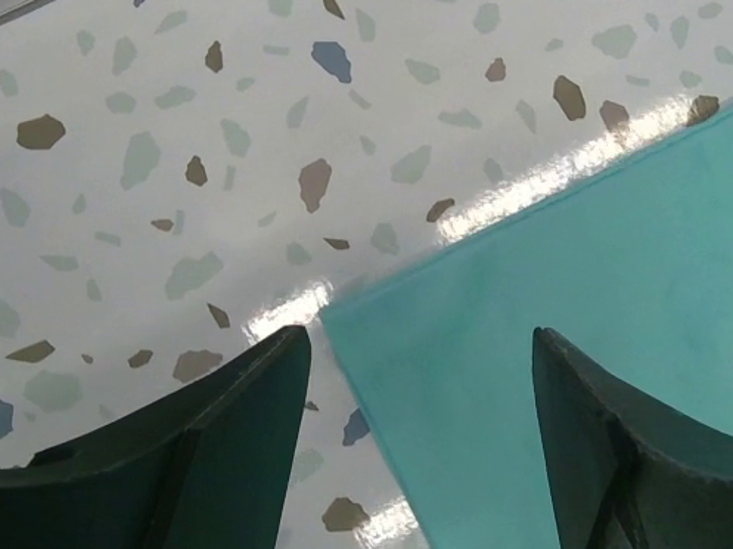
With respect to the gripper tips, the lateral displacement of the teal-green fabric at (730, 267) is 5.3in right.
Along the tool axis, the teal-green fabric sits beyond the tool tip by 3.2in.
